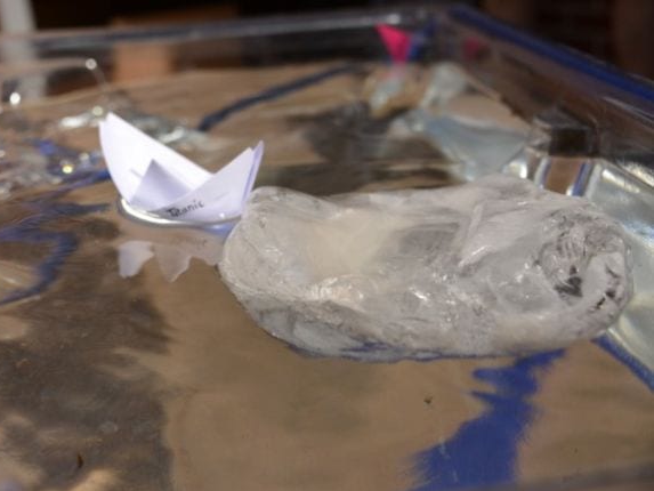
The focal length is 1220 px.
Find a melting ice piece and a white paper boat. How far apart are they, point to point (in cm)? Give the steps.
Melting ice piece: at (428, 268), depth ≈ 52.3 cm
White paper boat: at (175, 177), depth ≈ 63.7 cm
Offset across the image ≈ 12.8 cm
Depth offset = 63.7 − 52.3 = 11.4 cm
Distance = √(offset across the image² + depth offset²) = √(12.8² + 11.4²) = 17.1 cm
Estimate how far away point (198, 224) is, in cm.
61.3
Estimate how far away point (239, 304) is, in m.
0.536
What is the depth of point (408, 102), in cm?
83.0
